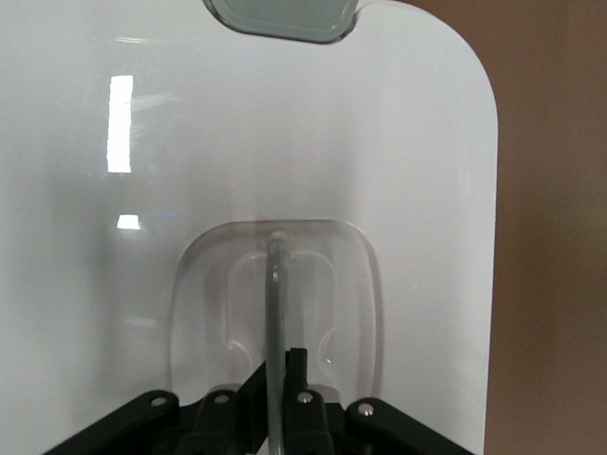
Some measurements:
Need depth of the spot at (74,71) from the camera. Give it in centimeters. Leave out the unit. 20.1
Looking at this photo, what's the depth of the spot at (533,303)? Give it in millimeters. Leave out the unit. 361
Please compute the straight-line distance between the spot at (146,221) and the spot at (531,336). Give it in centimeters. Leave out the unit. 36.7
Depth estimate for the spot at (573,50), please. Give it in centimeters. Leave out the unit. 36.2
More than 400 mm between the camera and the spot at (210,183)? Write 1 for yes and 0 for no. 0
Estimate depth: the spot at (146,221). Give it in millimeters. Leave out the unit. 219
